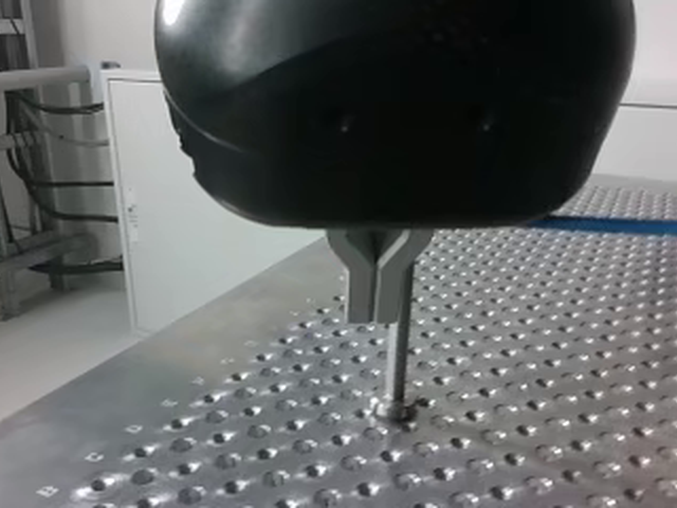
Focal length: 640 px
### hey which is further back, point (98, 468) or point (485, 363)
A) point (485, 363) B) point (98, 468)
A)

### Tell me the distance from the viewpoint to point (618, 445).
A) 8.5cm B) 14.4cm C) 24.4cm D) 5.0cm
C)

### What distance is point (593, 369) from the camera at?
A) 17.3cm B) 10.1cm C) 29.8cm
C)

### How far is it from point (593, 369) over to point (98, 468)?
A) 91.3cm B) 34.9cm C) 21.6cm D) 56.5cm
C)

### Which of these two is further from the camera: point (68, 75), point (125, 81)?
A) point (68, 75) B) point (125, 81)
A)

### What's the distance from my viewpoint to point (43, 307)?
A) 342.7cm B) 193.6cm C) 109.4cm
B)

